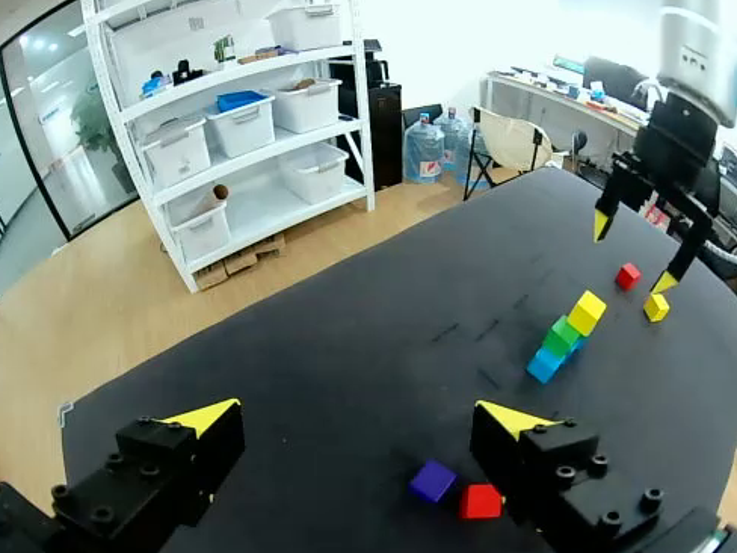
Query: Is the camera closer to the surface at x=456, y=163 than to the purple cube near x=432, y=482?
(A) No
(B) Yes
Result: (A) No
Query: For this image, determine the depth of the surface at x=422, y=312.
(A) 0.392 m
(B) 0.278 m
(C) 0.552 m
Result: (A) 0.392 m
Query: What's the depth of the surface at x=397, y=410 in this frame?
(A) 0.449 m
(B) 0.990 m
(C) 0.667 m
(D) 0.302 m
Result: (D) 0.302 m
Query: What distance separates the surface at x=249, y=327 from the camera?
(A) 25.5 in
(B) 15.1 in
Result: (B) 15.1 in
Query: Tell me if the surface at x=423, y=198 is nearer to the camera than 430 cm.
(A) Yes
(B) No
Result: (A) Yes
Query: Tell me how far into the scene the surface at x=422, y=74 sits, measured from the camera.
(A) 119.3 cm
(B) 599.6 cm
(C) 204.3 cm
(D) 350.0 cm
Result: (C) 204.3 cm
